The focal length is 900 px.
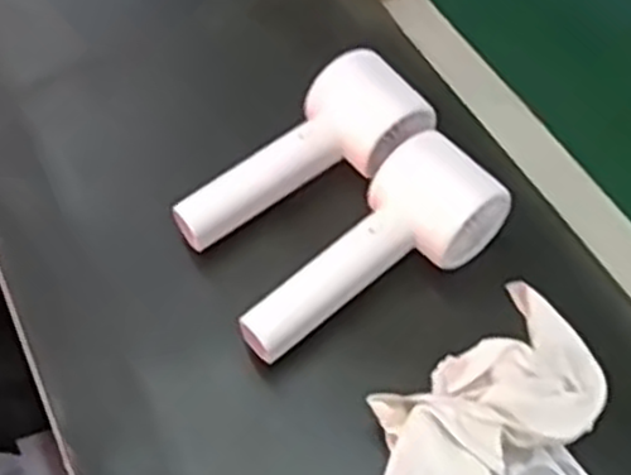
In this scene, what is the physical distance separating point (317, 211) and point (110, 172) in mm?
163

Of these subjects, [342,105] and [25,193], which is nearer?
[342,105]

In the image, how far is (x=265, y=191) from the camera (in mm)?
518

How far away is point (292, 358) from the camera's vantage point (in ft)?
1.572

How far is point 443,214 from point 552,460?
13.4 centimetres

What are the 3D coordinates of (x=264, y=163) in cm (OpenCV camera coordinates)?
(-2.9, -4.2, 51.4)

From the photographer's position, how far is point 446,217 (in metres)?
0.476

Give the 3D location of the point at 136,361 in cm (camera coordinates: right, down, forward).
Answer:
(-12.9, 9.0, 64.8)

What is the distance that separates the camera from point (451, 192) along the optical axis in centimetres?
47.9

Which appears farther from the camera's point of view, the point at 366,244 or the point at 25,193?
the point at 25,193

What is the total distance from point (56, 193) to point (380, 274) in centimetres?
24.8

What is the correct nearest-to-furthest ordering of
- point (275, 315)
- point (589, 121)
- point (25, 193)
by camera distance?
point (275, 315)
point (25, 193)
point (589, 121)

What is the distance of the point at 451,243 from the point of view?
0.478 metres

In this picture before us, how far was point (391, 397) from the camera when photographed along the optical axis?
17.34 inches

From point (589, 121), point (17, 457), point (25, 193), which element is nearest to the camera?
point (25, 193)

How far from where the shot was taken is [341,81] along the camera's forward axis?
20.74 inches

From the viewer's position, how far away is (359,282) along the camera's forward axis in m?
0.482

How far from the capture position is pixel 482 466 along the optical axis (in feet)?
1.365

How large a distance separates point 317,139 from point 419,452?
194 millimetres

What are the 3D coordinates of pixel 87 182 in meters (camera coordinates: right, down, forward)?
(-0.156, -0.038, 0.612)

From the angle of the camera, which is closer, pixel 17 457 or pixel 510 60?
pixel 510 60

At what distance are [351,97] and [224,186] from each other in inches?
3.60

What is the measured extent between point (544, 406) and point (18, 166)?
376 millimetres
